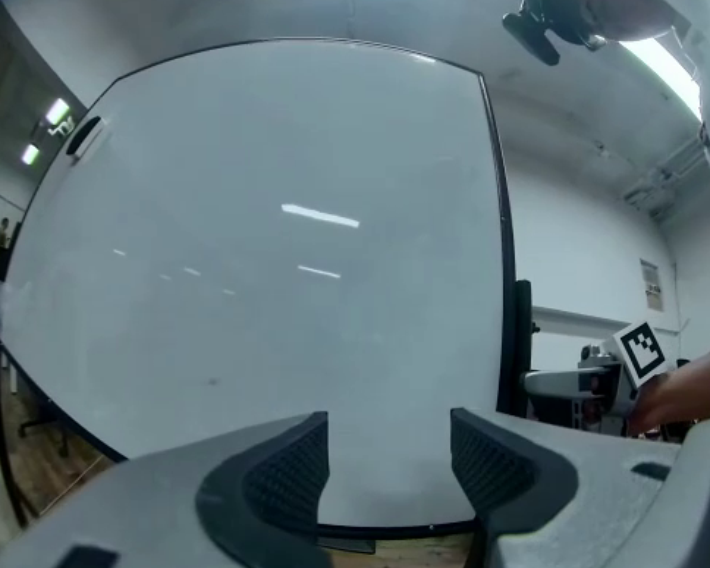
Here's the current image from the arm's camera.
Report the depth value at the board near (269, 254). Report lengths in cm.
24.6 cm
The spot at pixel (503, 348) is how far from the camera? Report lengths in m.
0.217 m
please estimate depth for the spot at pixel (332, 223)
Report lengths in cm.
25.7 cm
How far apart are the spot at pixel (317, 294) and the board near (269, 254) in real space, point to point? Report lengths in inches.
2.8 in
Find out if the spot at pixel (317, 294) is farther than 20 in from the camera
no
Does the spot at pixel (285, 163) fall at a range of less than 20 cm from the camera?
no
